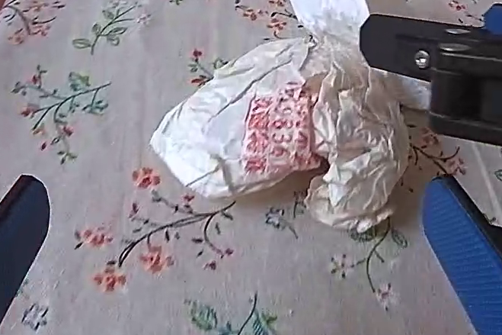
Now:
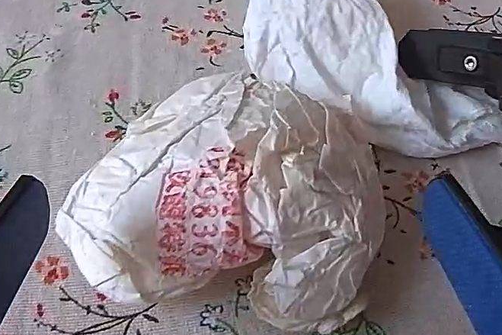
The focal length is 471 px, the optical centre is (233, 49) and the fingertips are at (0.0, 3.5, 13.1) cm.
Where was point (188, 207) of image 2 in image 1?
[270, 121]
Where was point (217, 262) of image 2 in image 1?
[289, 162]
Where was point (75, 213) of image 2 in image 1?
[171, 132]
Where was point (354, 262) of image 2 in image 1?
[387, 173]
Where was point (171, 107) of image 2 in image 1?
[250, 59]
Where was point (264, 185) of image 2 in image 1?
[326, 108]
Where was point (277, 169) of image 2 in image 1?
[336, 98]
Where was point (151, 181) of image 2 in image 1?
[239, 106]
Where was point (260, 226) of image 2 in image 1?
[323, 137]
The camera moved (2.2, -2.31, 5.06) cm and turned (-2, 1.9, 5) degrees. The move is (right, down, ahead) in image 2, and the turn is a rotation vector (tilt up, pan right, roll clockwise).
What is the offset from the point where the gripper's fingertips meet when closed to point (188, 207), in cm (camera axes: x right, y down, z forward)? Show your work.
In image 1: (270, 121)
Lens distortion: small
Without the rotation = (270, 121) rotated by (2, -1.9, -5) degrees = (260, 101)
Parallax in y = 101 − 207 = -106 px
Pixels from centre = 101 − 49 = 52 px
Depth = (focal length × move down − pixels from centre × move ahead) ÷ parallax = (471 × (-2.31) − 52 × 5.06) ÷ (-106) = (-1088.01 − 263.12) ÷ (-106) = -1351.13 ÷ (-106) = 12.7 cm
Right of the camera ≈ -1.3 cm
Down from the camera ≈ 4.5 cm
Offset = (right, down, depth) − fingertips = (-1.3, 4.5, 12.7) − (0.0, 3.5, 13.1) = (-1.3, 1.0, -0.4) cm
Between the fingers? yes
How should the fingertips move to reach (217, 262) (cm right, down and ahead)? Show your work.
In image 1: (289, 162)
Lens distortion: too large to triangulate
Estimated depth ≈ 11.5 cm
Right of the camera ≈ -0.4 cm
Down from the camera ≈ 5.6 cm
Offset = (right, down, depth) − fingertips = (-0.4, 5.6, 11.5) − (0.0, 3.5, 13.1) = (-0.4, 2.1, -1.6) cm
Between the fingers? maybe
